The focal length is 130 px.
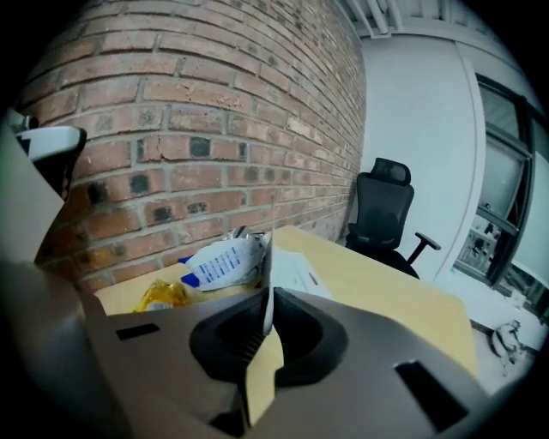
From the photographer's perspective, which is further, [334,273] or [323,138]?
[323,138]

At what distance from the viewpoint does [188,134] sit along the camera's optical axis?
0.189 meters

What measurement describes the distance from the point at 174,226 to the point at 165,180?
0.096 metres

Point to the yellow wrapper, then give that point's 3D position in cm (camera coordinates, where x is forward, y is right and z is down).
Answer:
(164, 296), at (15.0, -17.4, 11.3)

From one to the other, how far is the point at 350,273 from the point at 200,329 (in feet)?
0.980

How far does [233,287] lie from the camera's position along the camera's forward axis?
0.690ft

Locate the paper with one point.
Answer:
(296, 276)

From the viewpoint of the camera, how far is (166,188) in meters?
0.199

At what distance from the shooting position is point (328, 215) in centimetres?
79.7

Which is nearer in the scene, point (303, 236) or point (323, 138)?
point (303, 236)

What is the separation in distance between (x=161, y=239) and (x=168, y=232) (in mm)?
21

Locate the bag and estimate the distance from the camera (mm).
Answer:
(220, 261), 177 mm

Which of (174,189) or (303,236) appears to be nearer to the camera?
(174,189)

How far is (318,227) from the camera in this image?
2.420ft

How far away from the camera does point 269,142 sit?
322mm

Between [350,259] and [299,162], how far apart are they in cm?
35.6

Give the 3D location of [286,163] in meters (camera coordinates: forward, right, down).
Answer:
(0.393, 0.038, -0.197)

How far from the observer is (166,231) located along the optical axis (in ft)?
0.727

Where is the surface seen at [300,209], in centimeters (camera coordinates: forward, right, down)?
(53.5, 10.7, -6.1)

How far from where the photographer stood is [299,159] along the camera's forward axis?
1.407 ft
